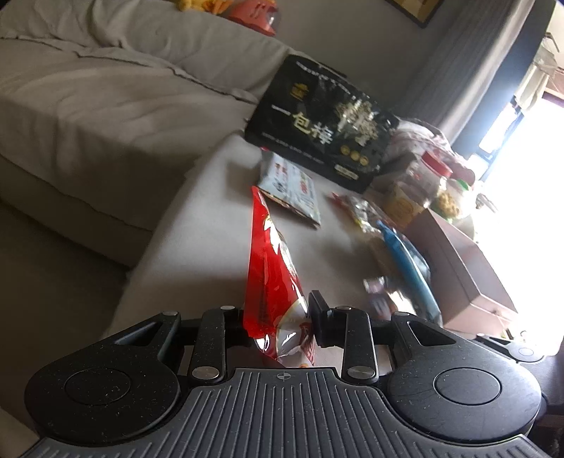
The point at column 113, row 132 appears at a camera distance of 401 mm.
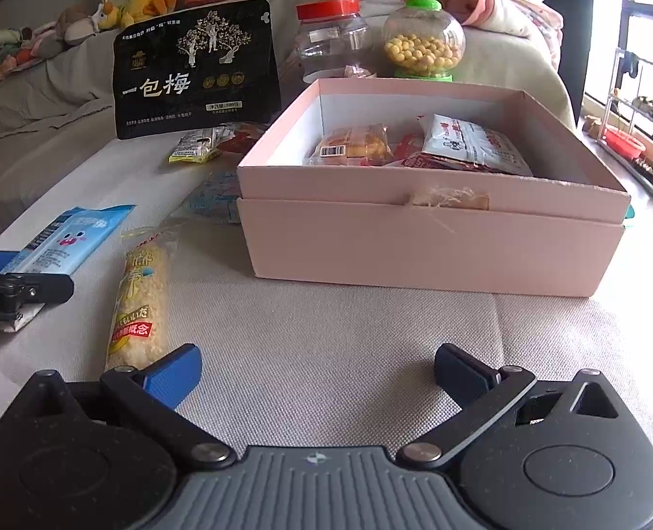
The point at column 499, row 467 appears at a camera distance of 49 mm.
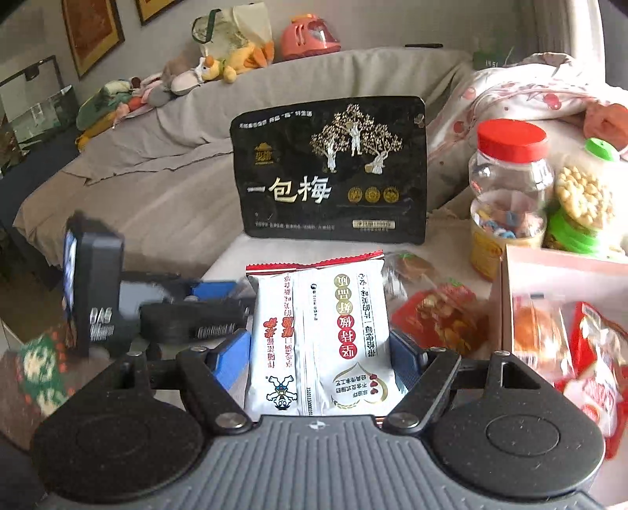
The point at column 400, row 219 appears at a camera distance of 306 mm.
